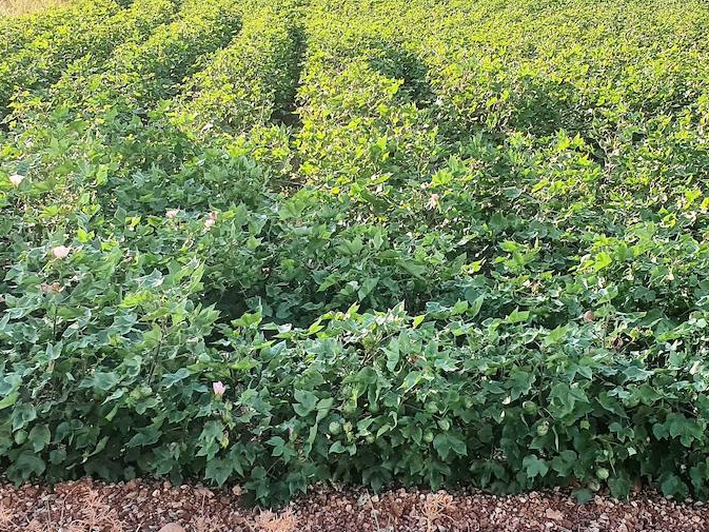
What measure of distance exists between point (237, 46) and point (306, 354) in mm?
7725

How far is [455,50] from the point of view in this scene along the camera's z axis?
10.4 m

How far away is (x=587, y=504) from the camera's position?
141 inches

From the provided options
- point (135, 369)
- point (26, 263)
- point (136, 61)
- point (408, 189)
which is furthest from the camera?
point (136, 61)

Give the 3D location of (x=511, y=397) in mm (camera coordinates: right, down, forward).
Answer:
(604, 507, 3439)

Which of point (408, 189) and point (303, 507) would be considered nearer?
point (303, 507)

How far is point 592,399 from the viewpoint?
3.59 m

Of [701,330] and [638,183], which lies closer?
[701,330]

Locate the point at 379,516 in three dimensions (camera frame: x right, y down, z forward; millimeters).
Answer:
(97, 979, 3475)

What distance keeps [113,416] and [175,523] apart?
48 cm

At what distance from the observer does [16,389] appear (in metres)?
3.39

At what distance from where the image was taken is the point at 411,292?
458 cm

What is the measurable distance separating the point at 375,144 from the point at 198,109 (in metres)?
2.16

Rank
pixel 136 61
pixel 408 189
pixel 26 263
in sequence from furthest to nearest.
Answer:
1. pixel 136 61
2. pixel 408 189
3. pixel 26 263

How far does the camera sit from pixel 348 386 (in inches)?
134

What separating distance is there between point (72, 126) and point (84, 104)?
965 millimetres

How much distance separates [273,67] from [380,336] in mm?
6786

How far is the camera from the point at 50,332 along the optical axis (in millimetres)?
3575

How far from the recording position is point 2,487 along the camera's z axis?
3545 mm

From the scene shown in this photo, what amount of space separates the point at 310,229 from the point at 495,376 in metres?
1.40

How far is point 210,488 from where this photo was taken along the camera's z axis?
3579 mm

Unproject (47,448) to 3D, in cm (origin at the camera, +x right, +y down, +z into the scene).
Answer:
(-125, 74, 358)
